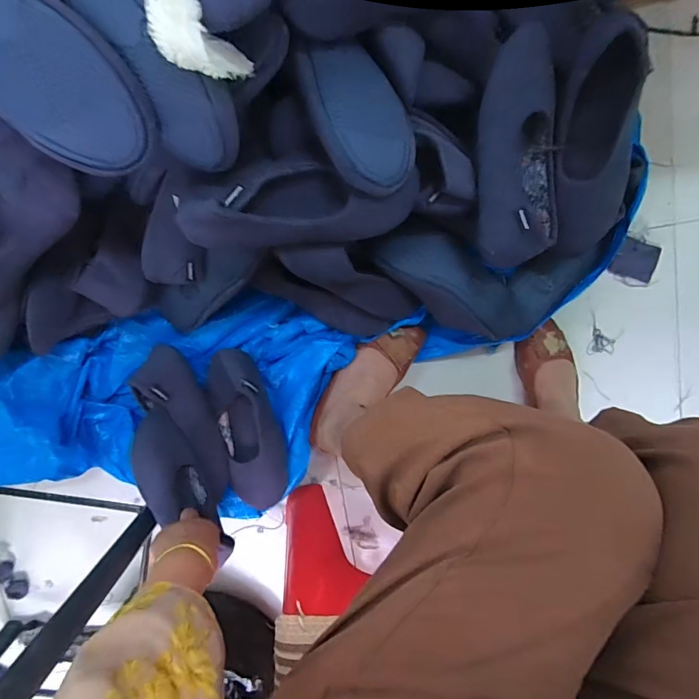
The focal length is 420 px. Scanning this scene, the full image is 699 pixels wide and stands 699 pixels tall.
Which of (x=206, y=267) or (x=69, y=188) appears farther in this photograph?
(x=206, y=267)

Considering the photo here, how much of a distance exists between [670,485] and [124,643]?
0.420 metres

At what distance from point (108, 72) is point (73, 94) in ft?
0.110

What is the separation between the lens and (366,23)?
0.413 meters

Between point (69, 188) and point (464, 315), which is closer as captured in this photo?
point (69, 188)

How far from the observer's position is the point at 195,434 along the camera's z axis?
2.046 feet

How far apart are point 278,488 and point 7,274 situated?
0.455m

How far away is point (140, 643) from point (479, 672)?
0.259 m

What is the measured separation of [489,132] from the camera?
1.575 feet

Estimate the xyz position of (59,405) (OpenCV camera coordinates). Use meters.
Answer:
(-0.437, 0.083, 0.634)

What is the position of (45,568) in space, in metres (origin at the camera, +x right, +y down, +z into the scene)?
(-0.539, 0.389, 0.745)

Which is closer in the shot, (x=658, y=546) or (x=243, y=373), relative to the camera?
(x=658, y=546)

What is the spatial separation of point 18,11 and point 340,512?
721 millimetres

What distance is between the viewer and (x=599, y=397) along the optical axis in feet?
2.352

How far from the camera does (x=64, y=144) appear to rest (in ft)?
1.161

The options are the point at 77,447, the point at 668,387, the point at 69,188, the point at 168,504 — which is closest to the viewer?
the point at 69,188

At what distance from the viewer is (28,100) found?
0.334 meters

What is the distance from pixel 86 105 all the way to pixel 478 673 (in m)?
0.497

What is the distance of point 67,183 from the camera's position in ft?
1.416

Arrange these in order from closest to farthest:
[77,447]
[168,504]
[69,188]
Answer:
[69,188], [168,504], [77,447]

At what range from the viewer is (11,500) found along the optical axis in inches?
28.36

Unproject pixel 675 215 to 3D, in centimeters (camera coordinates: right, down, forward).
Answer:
(52.3, -21.5, 67.0)

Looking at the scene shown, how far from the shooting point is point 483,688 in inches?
9.42
